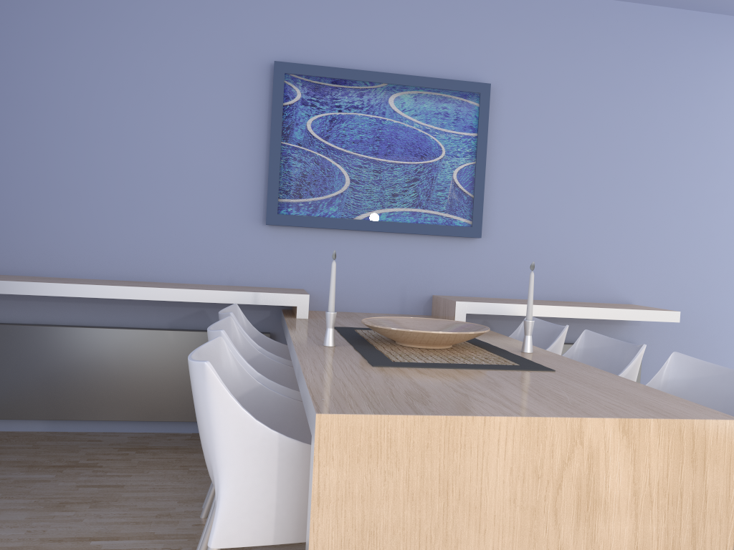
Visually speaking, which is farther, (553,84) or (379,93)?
(553,84)

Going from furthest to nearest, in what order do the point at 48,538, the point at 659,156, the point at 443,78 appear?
the point at 659,156 → the point at 443,78 → the point at 48,538

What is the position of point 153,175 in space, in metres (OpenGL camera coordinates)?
(-1.17, 0.55, -3.49)

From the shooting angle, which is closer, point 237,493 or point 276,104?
point 237,493

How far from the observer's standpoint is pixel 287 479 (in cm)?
148

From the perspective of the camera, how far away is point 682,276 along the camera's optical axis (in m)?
4.03

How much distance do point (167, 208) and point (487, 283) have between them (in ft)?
6.24

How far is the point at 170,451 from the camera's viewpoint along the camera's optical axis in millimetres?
3235

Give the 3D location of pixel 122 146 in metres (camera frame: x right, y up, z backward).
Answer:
(-1.33, 0.70, -3.46)

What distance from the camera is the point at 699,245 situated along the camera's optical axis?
159 inches

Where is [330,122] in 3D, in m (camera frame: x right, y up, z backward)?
(-0.21, 0.86, -3.56)

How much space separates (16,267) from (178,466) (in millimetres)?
1411

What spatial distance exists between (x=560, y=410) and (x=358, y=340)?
1102mm

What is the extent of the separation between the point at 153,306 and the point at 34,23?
162 centimetres

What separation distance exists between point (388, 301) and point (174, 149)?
1.48m

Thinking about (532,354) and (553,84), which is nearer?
(532,354)

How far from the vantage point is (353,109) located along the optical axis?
3583mm

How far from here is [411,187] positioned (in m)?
3.65

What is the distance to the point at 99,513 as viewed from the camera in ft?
8.06

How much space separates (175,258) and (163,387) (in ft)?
2.31

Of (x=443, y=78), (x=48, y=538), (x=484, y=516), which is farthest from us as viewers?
(x=443, y=78)

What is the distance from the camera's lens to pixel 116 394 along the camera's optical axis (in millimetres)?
3423

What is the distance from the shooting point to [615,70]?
3.90 m
